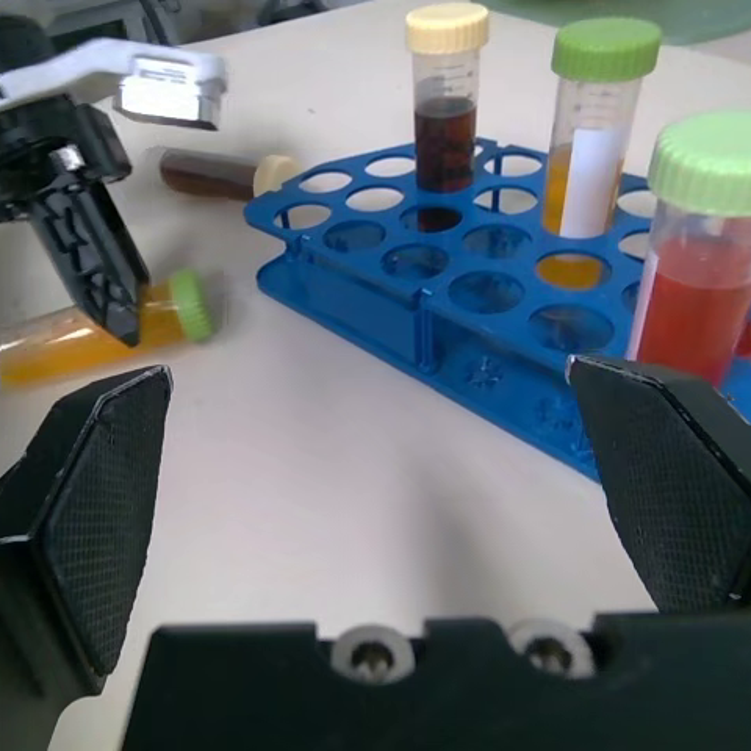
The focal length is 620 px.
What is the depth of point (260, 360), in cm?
28.2
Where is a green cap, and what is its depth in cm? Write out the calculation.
Location: (596, 50)
Edge pixels: (554, 50), (657, 50)
Span in pixels = 657 − 554 = 103 px
Real span ≈ 3.5 cm
Distance from the camera = focal length × real span ÷ span in pixels = 620 × 3.5 ÷ 103 = 21.1 cm
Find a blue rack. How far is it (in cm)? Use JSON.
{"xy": [449, 304], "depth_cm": 23.2}
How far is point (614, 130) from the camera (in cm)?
23.6
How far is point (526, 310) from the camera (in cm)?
22.7
